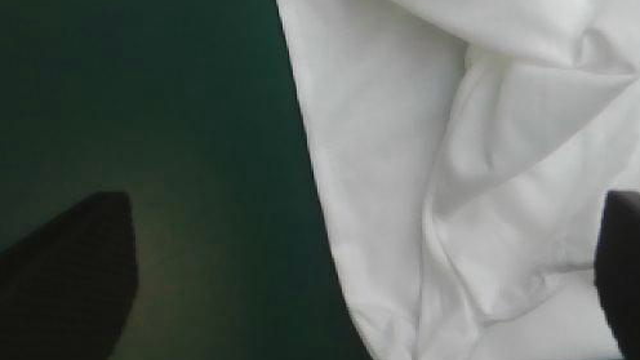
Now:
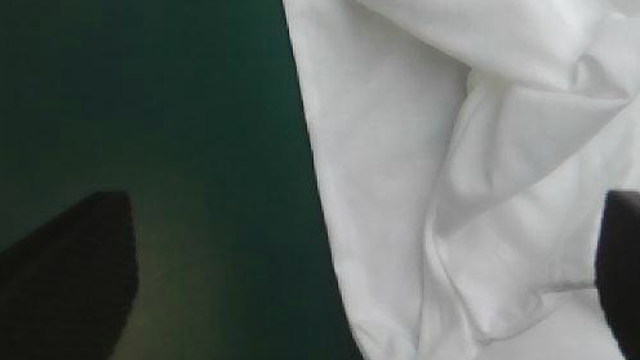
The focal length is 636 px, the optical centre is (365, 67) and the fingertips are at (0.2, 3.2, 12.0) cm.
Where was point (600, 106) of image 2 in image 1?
[606, 82]
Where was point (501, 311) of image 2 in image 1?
[503, 292]
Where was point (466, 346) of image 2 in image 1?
[468, 327]
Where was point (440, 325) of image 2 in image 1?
[441, 307]
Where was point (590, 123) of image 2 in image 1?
[594, 99]
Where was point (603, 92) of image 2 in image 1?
[608, 67]
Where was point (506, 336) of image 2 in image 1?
[508, 317]
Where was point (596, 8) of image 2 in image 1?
out of view
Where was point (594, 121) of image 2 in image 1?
[599, 98]
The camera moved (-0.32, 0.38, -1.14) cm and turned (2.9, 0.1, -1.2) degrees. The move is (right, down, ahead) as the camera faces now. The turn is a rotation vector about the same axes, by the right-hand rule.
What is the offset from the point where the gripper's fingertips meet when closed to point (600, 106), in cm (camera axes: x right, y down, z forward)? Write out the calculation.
Same point in image 1: (606, 82)
Lens distortion: small
Corrected for the turn = (606, 82) rotated by (-2.9, -0.1, 1.2) degrees = (605, 119)
Shift in y = 119 - 106 = 13 px
Pixels from centre = 119 - 67 = 52 px
Depth = (focal length * move down - pixels from centre * move ahead) / shift = (636 * 0.38 - 52 * (-1.14)) / 13 = (241.68 - (-59.28)) / 13 = 300.96 / 13 = 23.2 cm
Right of the camera = (x - centre x) * depth / focal length = (600 - 365) * 23.2 / 636 = 8.6 cm
Down from the camera = (y - centre y) * depth / focal length = (106 - 67) * 23.2 / 636 = 1.4 cm
From the fingertips = (right, down, depth) - fingertips = (8.6, 1.4, 23.2) - (0.2, 3.2, 12.0) = (8.4, -1.8, 11.2) cm
Between the fingers? no
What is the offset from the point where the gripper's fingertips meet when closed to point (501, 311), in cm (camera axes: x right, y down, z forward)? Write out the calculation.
Same point in image 1: (503, 292)
Lens distortion: small
Corrected for the turn = (503, 292) rotated by (-2.9, -0.1, 1.2) degrees = (499, 332)
Shift in y = 332 - 311 = 21 px
Pixels from centre = 332 - 67 = 265 px
Depth = (focal length * move down - pixels from centre * move ahead) / shift = (636 * 0.38 - 265 * (-1.14)) / 21 = (241.68 - (-302.1)) / 21 = 543.78 / 21 = 25.9 cm
Right of the camera = (x - centre x) * depth / focal length = (501 - 365) * 25.9 / 636 = 5.5 cm
Down from the camera = (y - centre y) * depth / focal length = (311 - 67) * 25.9 / 636 = 9.9 cm
From the fingertips = (right, down, depth) - fingertips = (5.5, 9.9, 25.9) - (0.2, 3.2, 12.0) = (5.3, 6.7, 13.9) cm
Between the fingers? no
